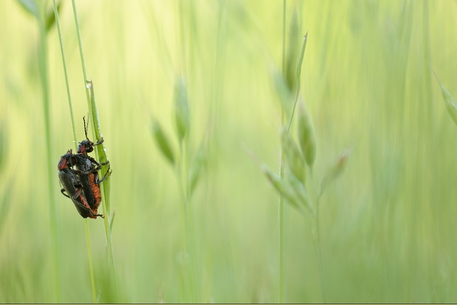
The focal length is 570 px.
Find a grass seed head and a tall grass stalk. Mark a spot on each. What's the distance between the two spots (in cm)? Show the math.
Grass seed head: pixel (306, 135), depth ~ 11.4 cm
Tall grass stalk: pixel (48, 157), depth ~ 11.9 cm
Difference across the image ~ 5.3 cm
Depth difference = 11.9 - 11.4 = 0.5 cm
Total distance = sqrt(difference across the image**2 + depth difference**2) = sqrt(5.3**2 + 0.5**2) = 5.3 cm
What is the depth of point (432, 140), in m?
0.16
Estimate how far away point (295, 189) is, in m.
0.11
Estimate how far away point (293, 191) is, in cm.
11.0
